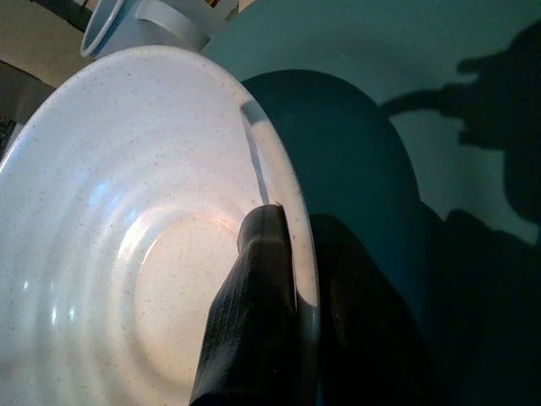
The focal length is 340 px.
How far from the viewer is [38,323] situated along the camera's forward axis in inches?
6.12

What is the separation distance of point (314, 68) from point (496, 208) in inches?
3.62

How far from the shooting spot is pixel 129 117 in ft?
0.458

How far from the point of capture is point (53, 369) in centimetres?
15.0

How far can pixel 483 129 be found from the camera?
0.095m

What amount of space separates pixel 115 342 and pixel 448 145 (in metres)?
0.154

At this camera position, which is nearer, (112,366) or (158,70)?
(158,70)

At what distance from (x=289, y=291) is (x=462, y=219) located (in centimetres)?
5.7

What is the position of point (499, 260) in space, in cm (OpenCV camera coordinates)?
(5.8, 1.6, 8.5)

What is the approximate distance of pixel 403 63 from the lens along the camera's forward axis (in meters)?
0.117

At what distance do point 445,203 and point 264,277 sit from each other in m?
0.061

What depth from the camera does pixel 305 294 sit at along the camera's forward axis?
65 millimetres

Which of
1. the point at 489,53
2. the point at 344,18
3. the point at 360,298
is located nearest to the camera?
the point at 360,298

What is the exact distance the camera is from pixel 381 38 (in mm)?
124

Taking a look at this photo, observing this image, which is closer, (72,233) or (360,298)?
(360,298)

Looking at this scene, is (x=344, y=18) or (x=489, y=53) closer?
(x=489, y=53)

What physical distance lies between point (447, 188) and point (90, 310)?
0.158 m

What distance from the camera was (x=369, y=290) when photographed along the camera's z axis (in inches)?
2.48

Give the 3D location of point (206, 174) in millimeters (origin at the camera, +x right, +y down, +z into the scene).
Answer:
(-25, -10, 136)

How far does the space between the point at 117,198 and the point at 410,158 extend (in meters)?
0.129

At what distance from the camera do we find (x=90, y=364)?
0.493ft

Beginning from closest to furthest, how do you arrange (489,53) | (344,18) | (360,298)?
(360,298), (489,53), (344,18)

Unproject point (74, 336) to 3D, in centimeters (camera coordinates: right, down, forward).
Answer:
(-8.9, 6.3, 15.6)
